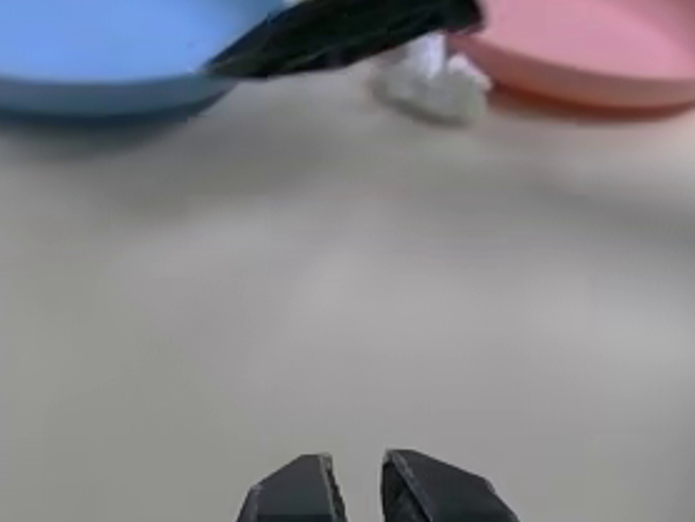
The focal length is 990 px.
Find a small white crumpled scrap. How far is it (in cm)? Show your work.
Location: (431, 88)
Opposite edges: (418, 115), (447, 48)
Apparent size = √((447 − 418)² + (115 − 48)²) = 73 px
Physical size ≈ 3.0 cm
Distance from the camera = focal length × physical size / apparent size = 990 × 3.0 / 73 = 40.7 cm
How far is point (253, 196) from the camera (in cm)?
35.9
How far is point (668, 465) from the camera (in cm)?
28.6
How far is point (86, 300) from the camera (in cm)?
30.6
